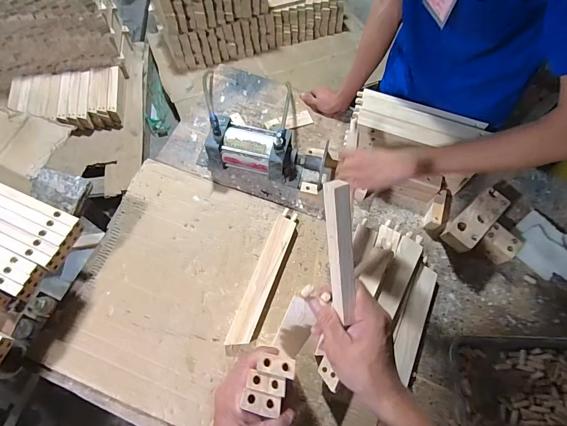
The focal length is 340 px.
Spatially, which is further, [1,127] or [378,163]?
[1,127]

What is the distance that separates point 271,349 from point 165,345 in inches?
12.83

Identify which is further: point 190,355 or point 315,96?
point 315,96

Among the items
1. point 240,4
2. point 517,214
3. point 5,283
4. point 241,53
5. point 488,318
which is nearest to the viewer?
point 5,283

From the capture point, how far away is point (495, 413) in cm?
63.8

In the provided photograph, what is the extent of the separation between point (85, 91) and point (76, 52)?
0.19 m

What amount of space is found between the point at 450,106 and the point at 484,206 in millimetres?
265

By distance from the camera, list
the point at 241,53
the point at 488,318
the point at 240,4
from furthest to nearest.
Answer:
the point at 241,53 > the point at 240,4 > the point at 488,318

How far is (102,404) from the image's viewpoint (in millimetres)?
621

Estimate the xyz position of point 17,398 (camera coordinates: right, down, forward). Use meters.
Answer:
(-0.921, 0.641, 1.152)

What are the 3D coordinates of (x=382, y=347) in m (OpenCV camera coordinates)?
(0.108, 0.147, 0.373)

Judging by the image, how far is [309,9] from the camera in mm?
1893

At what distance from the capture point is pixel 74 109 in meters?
1.56

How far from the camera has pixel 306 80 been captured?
187.4cm

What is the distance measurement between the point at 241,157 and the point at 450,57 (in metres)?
0.50

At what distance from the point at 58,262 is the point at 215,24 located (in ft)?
4.94

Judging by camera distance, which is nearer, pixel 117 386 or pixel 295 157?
pixel 117 386

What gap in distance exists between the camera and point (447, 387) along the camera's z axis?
65.0 centimetres

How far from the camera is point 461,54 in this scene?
707 mm

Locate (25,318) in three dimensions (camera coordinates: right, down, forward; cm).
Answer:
(-94.1, 38.5, 120.9)

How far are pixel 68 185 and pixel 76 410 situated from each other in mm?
1032

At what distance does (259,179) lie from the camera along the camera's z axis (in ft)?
2.76

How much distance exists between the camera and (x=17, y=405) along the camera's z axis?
1154 mm
